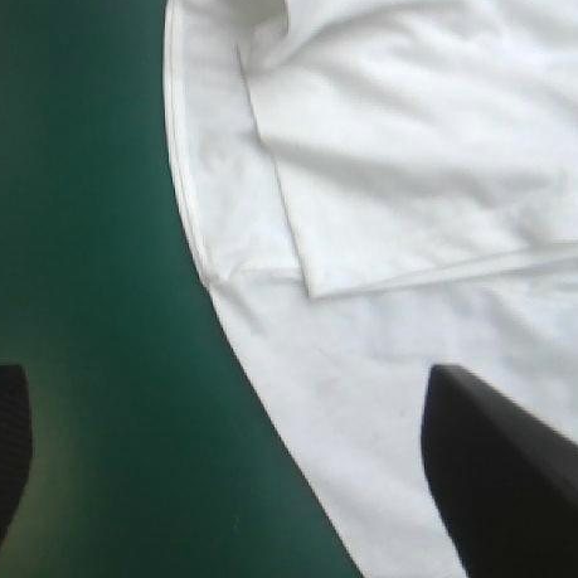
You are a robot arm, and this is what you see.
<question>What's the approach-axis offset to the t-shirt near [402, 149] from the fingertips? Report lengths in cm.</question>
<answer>About 21.9 cm along the axis.</answer>
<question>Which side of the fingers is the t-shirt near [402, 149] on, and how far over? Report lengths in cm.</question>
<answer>9.2 cm to the right, roughly.</answer>
